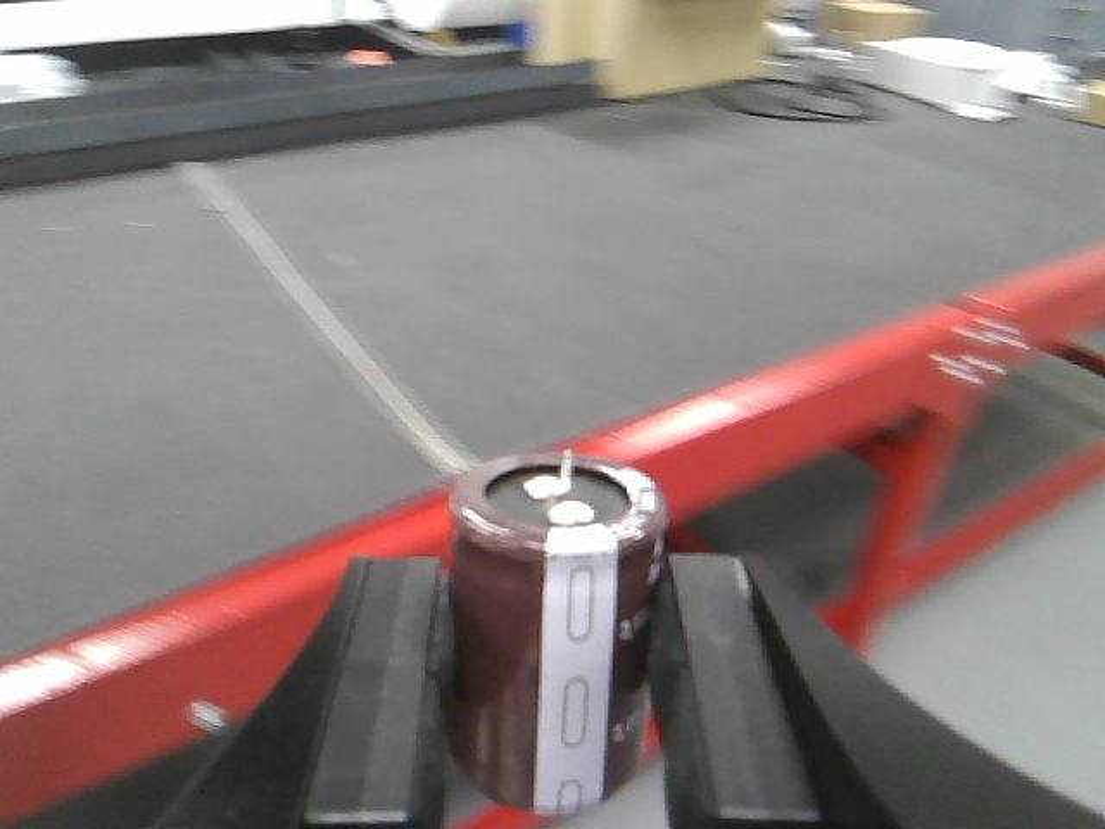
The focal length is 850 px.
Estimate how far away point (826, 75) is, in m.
1.583
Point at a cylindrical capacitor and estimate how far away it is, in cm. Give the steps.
Location: (558, 548)
Opposite edges: (456, 633), (646, 633)
Span in pixels = 646 - 456 = 190 px
Real span ≈ 2.4 cm
Distance from the camera = focal length × real span / span in pixels = 850 × 2.4 / 190 = 10.7 cm
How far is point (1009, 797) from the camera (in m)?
0.068
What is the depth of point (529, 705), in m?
0.109
